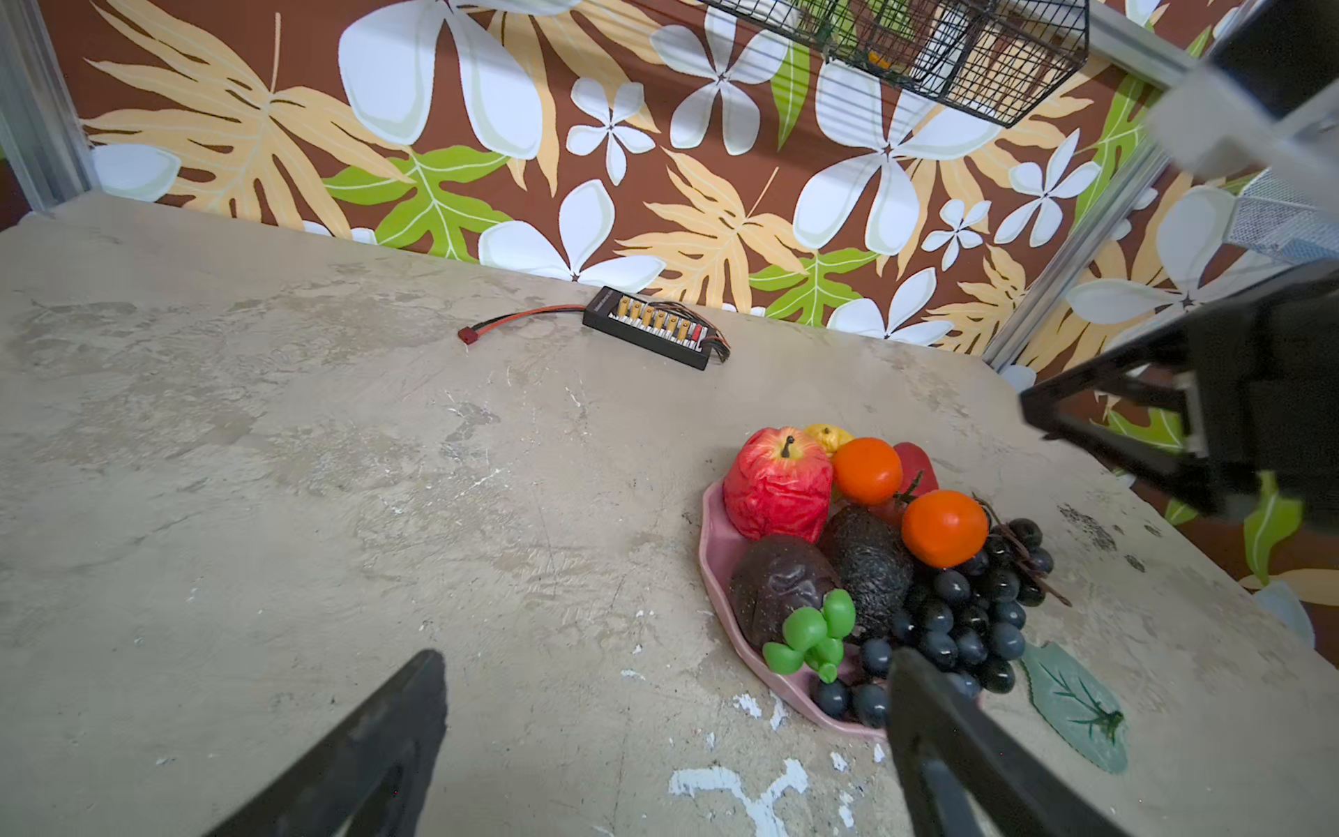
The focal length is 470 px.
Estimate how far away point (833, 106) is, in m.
0.543
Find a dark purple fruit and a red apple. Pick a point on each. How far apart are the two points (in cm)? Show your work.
Dark purple fruit: at (950, 582), depth ~ 26.9 cm
Red apple: at (778, 480), depth ~ 28.8 cm
Difference in the image plane ~ 10.7 cm
Depth difference = 28.8 - 26.9 = 1.9 cm
Distance = sqrt(difference in the image plane**2 + depth difference**2) = sqrt(10.7**2 + 1.9**2) = 10.9 cm
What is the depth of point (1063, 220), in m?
0.698
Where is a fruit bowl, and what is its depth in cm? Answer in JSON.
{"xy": [722, 545], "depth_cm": 31.2}
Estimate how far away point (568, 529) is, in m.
0.303
